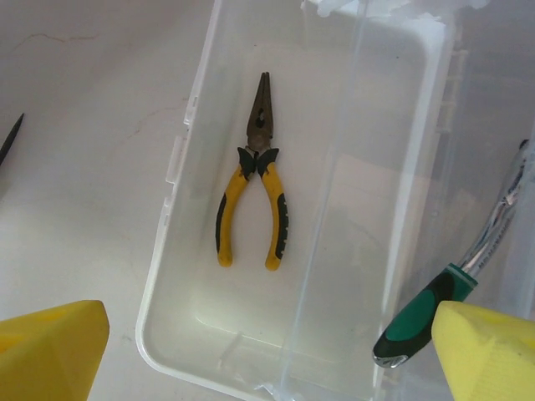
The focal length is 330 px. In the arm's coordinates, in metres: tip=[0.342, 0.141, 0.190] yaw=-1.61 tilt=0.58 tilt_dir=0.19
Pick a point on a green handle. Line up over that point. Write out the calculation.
Green handle: at (407, 334)
Where the gripper would land: (300, 263)
Error right in the picture ~ 0.057 m
Error up in the picture ~ -0.027 m
Picture right, in the arm's axes = (cos(yaw), sin(yaw)) = (cos(-1.61), sin(-1.61)) = (-0.039, -0.999)
Picture up, in the arm's axes = (-sin(yaw), cos(yaw)) = (0.999, -0.039)
Move = error right * picture right + error up * picture up = 0.057 * (-0.039, -0.999) + (-0.027) * (0.999, -0.039) = (-0.029, -0.056) m
Goal = tip + move = (0.342, 0.141) + (-0.029, -0.056) = (0.313, 0.085) m
Distance to move = sqrt((-0.029)**2 + (-0.056)**2) = 0.063 m
Lined up to begin with (within 0.02 m)? 0.063 >= 0.02, so no
